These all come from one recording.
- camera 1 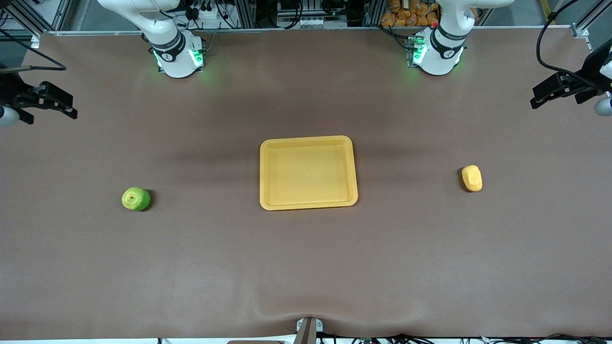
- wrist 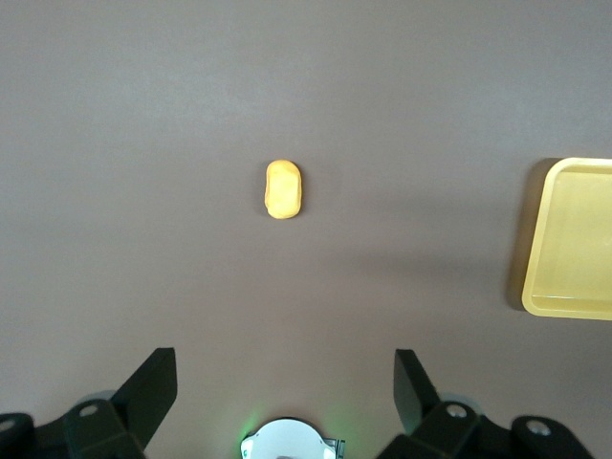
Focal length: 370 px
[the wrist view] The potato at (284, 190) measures 5.8cm across.
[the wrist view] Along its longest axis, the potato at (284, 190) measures 9.2cm.
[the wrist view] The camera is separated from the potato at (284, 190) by 56.8cm.
